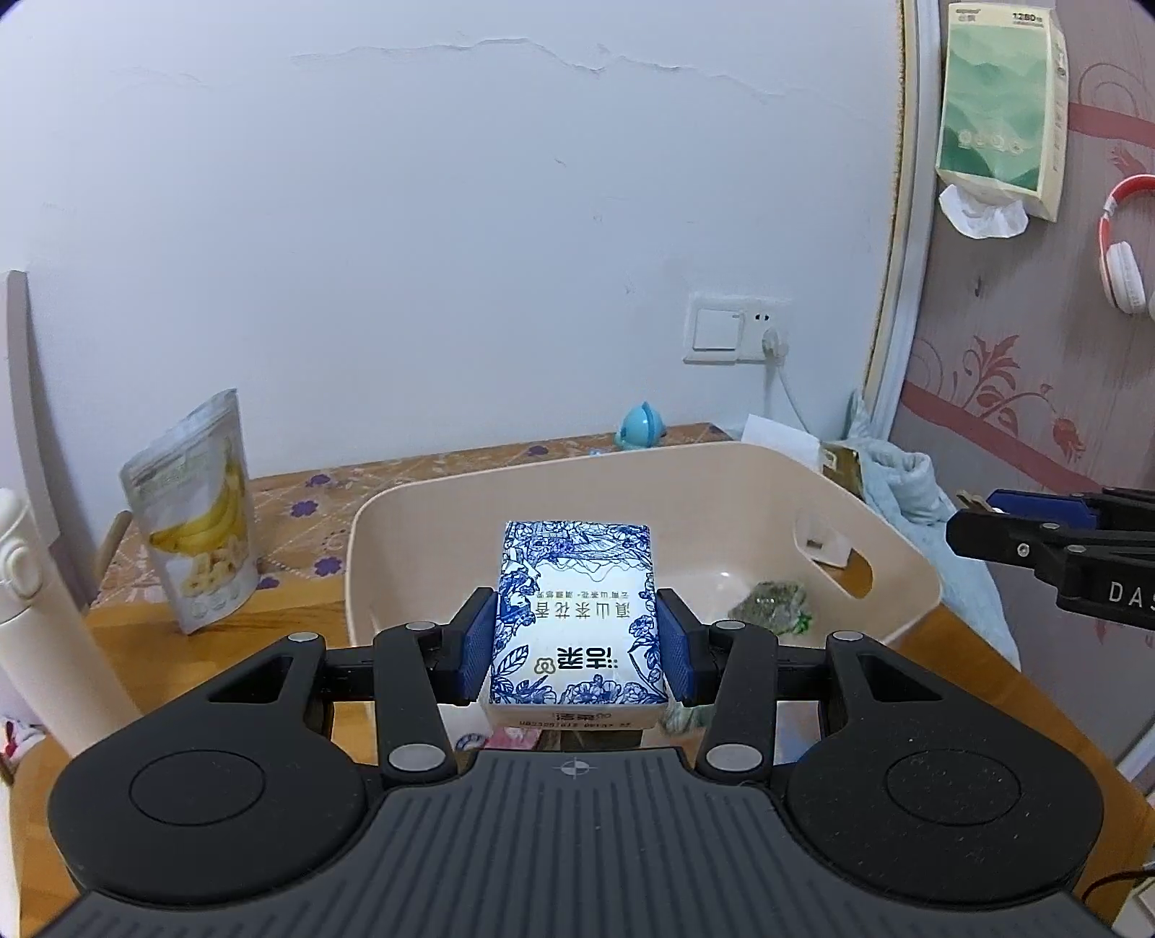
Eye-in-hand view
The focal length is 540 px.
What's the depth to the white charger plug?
27.5 inches.
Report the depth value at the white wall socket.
26.5 inches.
